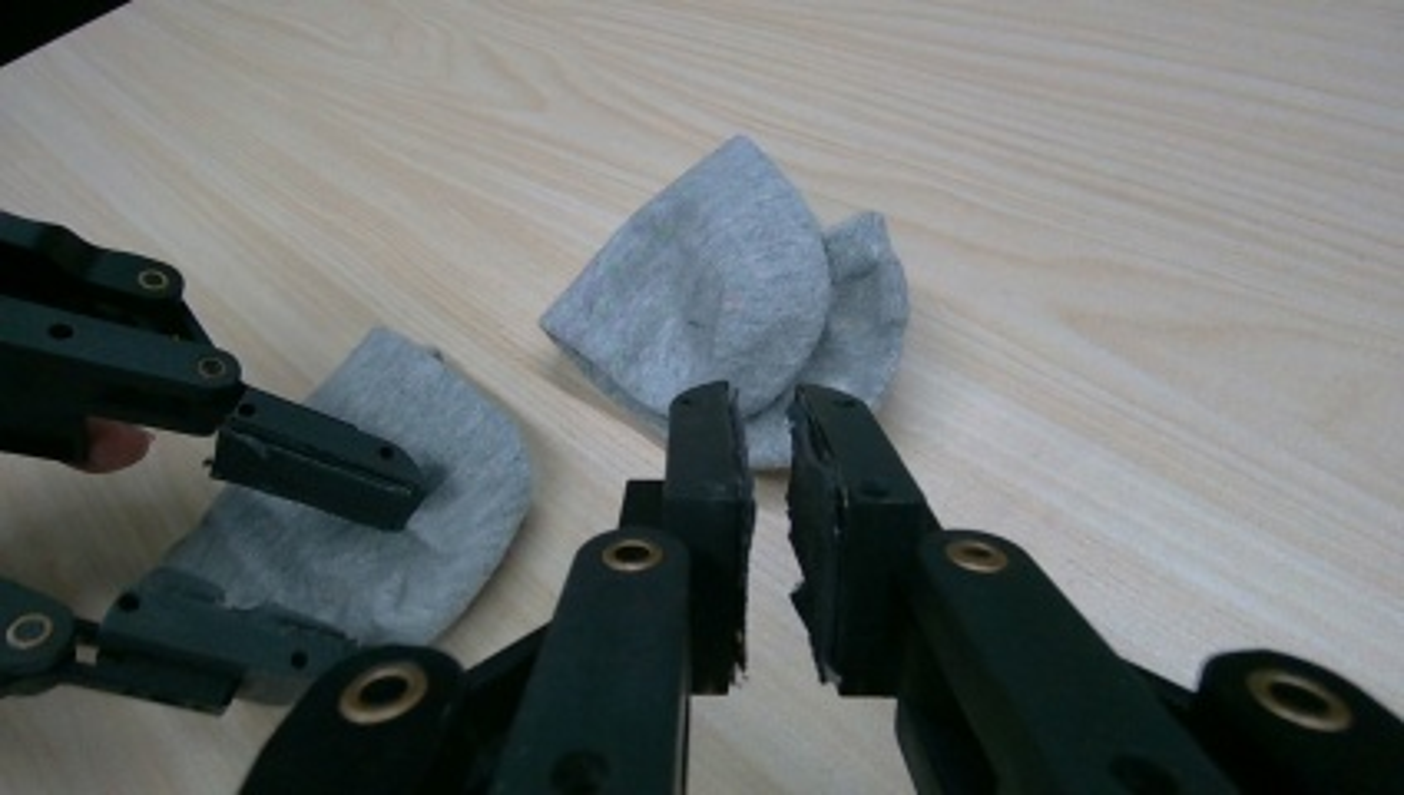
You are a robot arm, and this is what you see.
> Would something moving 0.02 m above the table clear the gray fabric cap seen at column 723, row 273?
No
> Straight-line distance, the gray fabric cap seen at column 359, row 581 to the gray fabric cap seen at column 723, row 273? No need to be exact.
~0.11 m
